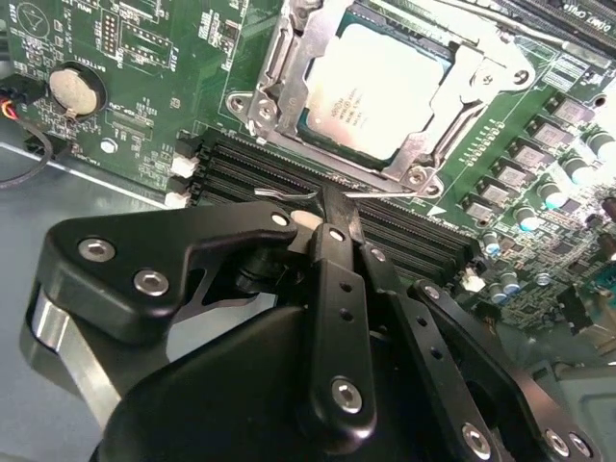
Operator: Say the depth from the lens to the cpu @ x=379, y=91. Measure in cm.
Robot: 14.3 cm, roughly.
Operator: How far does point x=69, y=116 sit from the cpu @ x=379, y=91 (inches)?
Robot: Somewhere around 5.3 in.
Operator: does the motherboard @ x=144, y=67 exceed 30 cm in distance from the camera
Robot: Nope.
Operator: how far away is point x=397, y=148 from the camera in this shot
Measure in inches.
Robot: Approximately 6.2 in.
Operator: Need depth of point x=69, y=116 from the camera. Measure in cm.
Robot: About 16.6 cm.
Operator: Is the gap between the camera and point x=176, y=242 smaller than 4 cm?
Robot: Nope.
